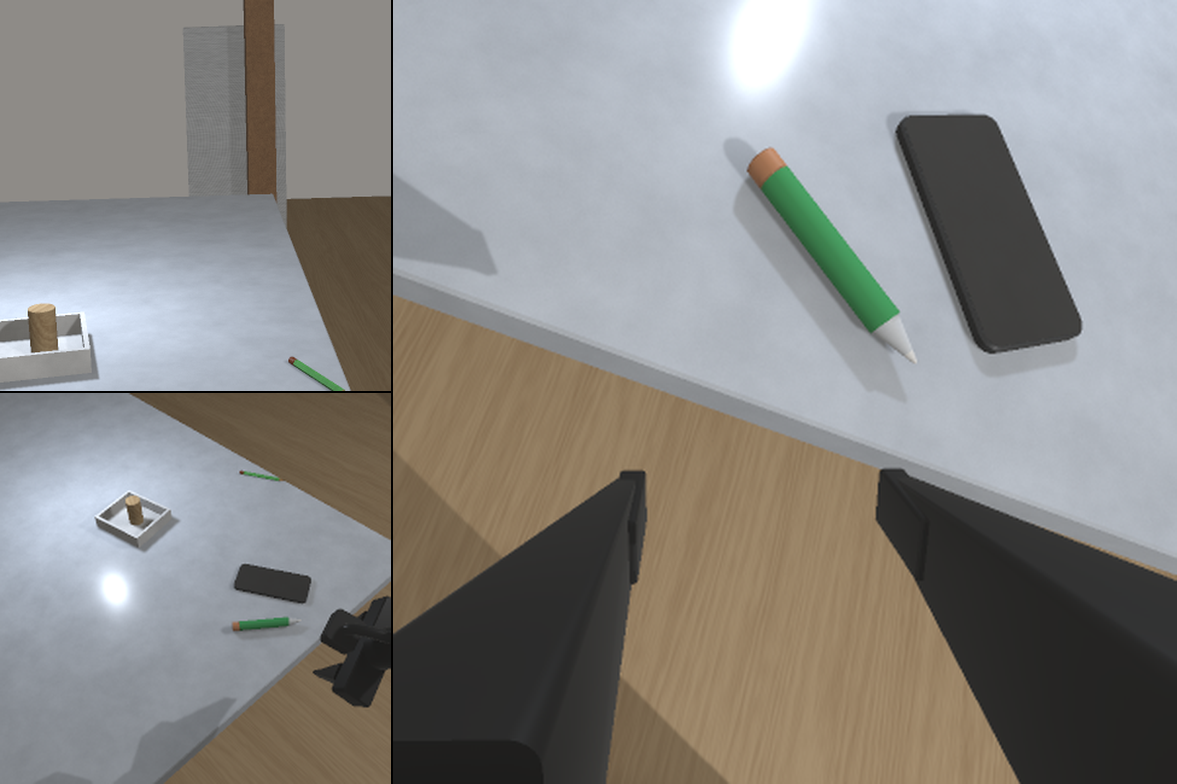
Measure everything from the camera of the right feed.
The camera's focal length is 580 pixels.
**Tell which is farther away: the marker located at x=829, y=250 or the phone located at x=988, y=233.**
The phone is further.

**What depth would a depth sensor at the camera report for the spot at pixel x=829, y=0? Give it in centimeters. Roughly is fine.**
Approximately 38 centimeters.

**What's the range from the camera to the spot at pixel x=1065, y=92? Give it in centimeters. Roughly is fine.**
About 44 centimeters from the camera.

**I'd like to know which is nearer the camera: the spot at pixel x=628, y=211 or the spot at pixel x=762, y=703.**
The closer one is the spot at pixel x=628, y=211.

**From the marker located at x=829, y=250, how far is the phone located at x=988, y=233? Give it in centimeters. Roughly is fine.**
Estimated: 11 centimeters.

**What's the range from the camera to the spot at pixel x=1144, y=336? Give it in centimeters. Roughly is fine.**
39 centimeters or so.

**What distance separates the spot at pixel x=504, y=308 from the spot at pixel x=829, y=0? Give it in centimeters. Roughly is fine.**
Looks like 29 centimeters.

